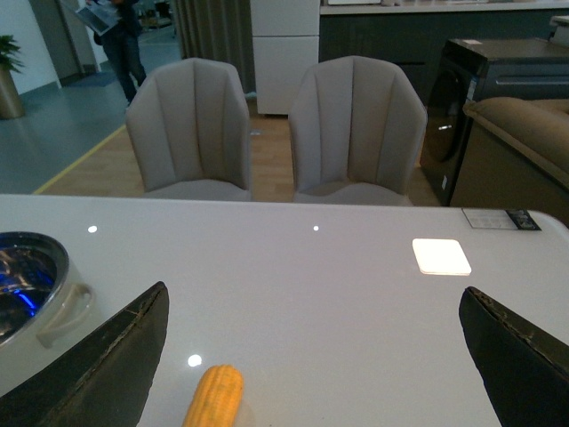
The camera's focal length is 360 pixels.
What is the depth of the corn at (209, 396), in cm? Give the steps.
Actual size ~ 5.1 cm
Endpoints: (194, 391), (238, 407)
Size in pixels = sqrt((238 - 194)**2 + (407 - 391)**2) = 47 px
Depth = focal length * actual size / size in pixels = 360 * 5.1 / 47 = 39.1 cm
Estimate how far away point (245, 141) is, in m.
1.15
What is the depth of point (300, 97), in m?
1.12
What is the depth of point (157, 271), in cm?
63.1
